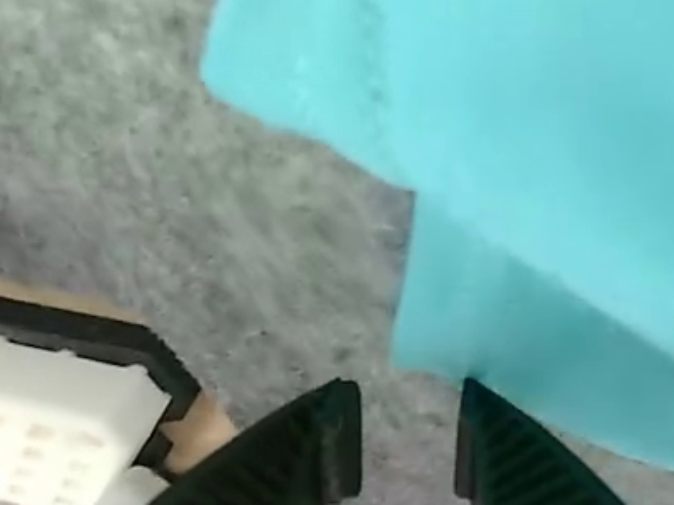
Please report the distance between the lens and the spot at <99, 60>.
(A) 239 mm
(B) 117 mm
B
Give me the range from the camera to the spot at <604, 43>.
(A) 94 mm
(B) 45 mm
A
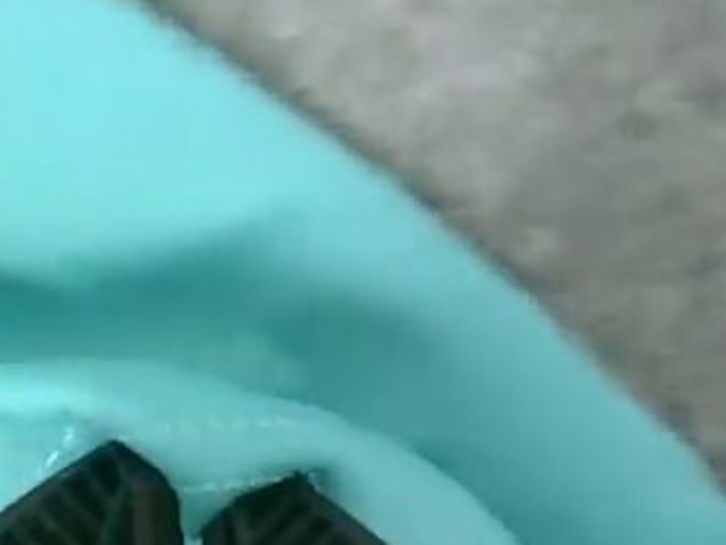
Please report the distance between the lens and the spot at <556, 526>.
(A) 331 mm
(B) 50 mm
(C) 94 mm
(D) 176 mm
D
Give me the range from the camera to the spot at <607, 89>.
(A) 862 mm
(B) 405 mm
(C) 191 mm
C
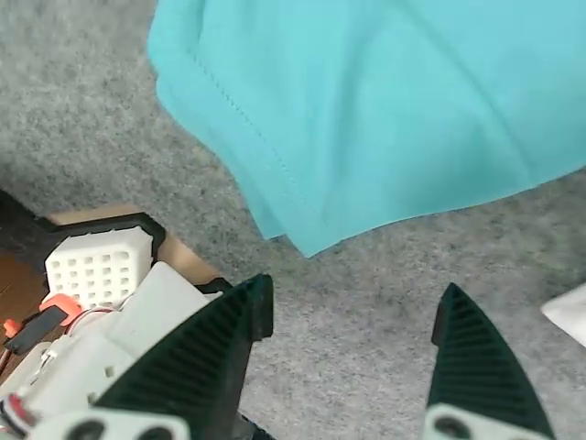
Please report the distance between the lens and the spot at <54, 426>.
(A) 71 mm
(B) 107 mm
A
Give me the range from the camera to the spot at <168, 236>.
(A) 215 mm
(B) 99 mm
A
